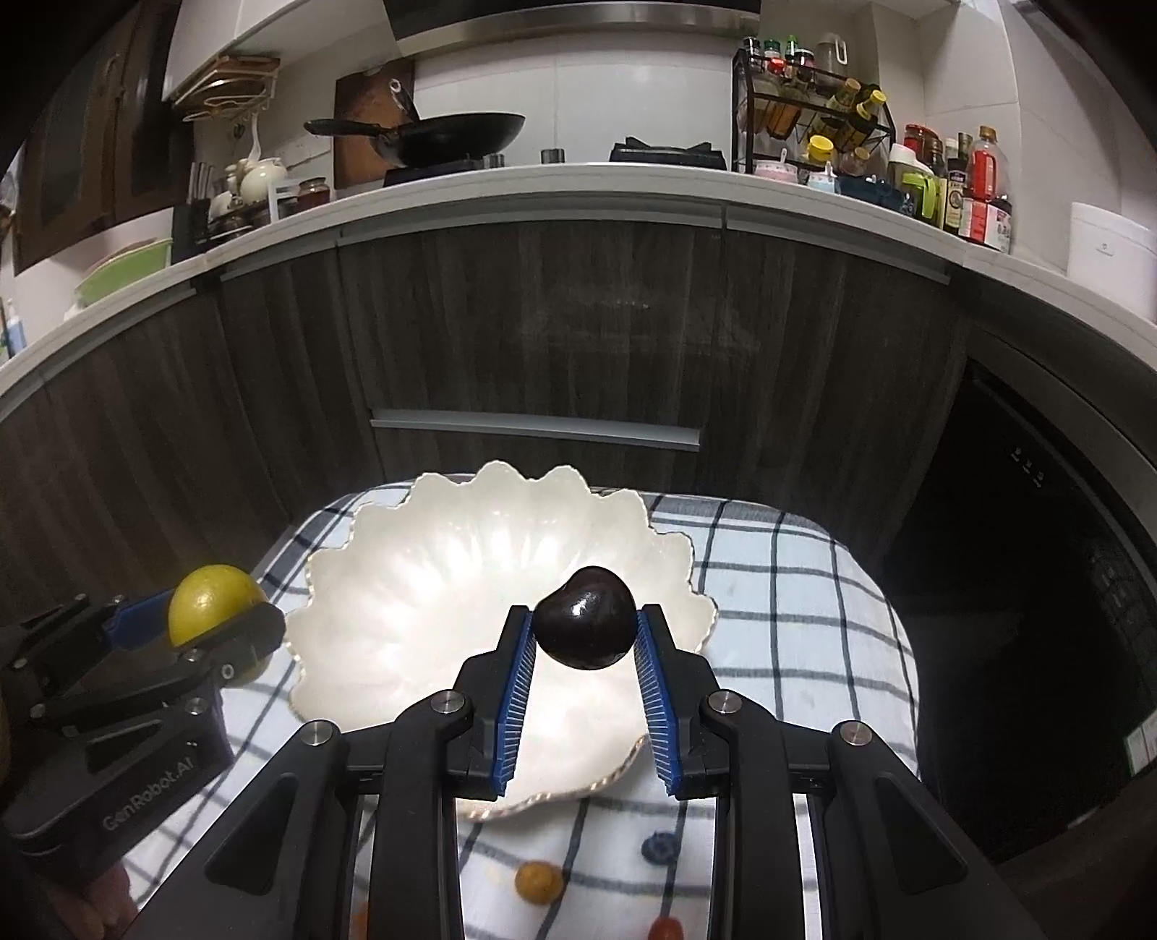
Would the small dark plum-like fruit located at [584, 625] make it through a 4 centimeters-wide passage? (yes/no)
yes
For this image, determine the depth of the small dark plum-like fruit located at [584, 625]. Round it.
11 centimeters
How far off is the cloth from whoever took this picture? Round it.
31 centimeters
